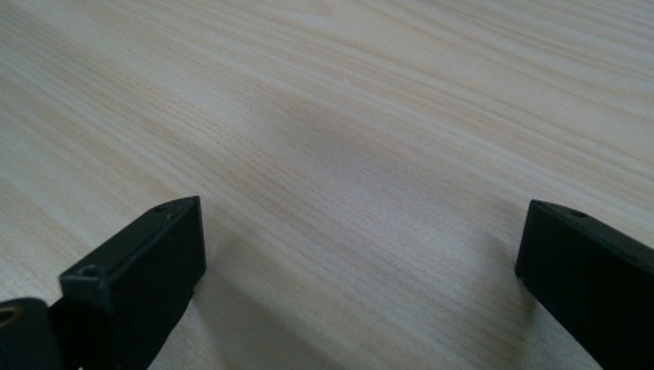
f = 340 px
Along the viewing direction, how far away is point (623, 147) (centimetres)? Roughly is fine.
12

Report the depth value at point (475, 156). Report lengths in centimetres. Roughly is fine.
12

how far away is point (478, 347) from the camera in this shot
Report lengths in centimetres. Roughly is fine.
9

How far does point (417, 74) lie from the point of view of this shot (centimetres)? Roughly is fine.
14

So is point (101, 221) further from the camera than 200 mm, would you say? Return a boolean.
false

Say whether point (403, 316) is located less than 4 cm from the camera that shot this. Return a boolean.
false

